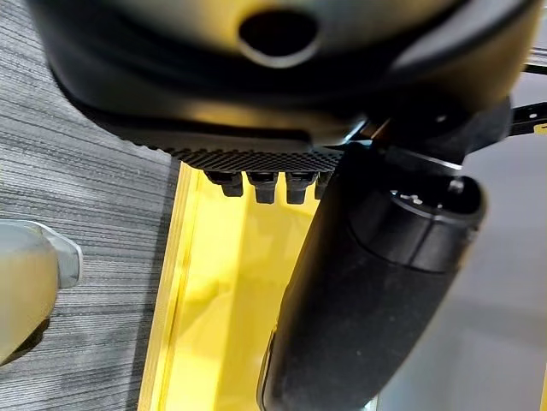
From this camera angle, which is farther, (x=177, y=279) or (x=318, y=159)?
(x=177, y=279)

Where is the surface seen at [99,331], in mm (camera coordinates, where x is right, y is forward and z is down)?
(-350, 482, 215)

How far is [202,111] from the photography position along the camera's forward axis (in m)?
0.058

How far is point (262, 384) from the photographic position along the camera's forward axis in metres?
0.120

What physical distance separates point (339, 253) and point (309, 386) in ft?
0.198

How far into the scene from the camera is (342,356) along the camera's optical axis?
0.093m

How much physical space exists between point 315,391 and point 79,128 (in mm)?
561

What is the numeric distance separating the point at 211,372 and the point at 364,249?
1.483ft

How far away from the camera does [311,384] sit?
0.330ft

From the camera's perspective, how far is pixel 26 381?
41.1 centimetres

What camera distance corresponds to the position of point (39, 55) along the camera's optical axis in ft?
1.354

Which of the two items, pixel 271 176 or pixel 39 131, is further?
pixel 39 131

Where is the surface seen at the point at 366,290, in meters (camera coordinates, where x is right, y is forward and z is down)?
(0.025, 0.080, 0.023)

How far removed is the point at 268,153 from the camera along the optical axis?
0.085 m

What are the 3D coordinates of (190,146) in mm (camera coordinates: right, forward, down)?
(-28, 74, -20)

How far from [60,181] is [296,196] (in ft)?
1.518

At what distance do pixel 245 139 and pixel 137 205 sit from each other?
537 mm

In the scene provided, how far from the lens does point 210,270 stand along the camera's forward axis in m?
0.419

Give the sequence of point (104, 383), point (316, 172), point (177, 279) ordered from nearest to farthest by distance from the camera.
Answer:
point (316, 172)
point (177, 279)
point (104, 383)

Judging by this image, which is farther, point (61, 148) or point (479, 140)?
point (61, 148)

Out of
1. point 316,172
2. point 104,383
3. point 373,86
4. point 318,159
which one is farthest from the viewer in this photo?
point 104,383

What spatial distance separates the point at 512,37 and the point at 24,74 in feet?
2.014

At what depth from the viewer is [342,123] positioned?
0.061 meters
